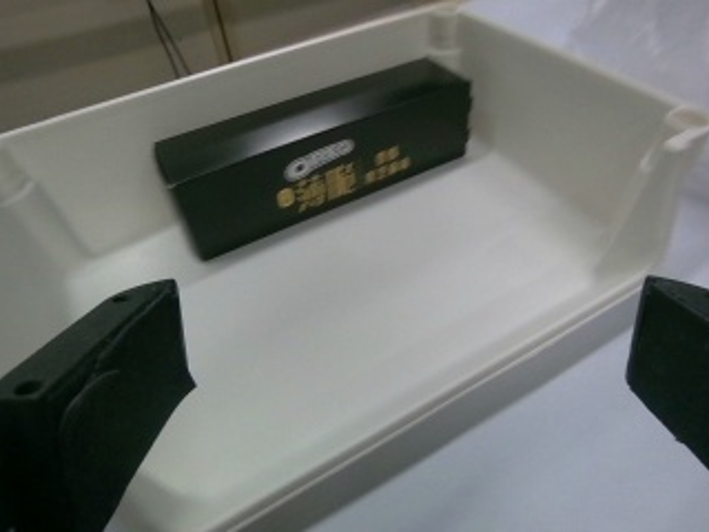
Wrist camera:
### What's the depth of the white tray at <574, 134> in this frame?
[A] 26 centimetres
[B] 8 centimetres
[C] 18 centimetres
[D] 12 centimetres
[A] 26 centimetres

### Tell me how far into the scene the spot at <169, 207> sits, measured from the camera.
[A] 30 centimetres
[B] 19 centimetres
[A] 30 centimetres

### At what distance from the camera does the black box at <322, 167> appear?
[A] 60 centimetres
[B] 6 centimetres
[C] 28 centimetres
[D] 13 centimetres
[C] 28 centimetres

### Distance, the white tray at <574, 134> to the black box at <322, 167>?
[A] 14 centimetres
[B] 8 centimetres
[A] 14 centimetres

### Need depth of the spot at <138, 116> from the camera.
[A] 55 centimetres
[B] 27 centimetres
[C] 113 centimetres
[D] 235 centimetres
[B] 27 centimetres

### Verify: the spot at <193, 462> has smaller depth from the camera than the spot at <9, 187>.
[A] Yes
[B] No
[A] Yes

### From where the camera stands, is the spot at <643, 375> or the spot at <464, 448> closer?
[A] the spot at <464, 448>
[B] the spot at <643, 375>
[B] the spot at <643, 375>

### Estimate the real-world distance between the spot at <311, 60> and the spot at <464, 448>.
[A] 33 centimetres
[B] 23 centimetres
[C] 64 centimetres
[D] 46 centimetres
[B] 23 centimetres

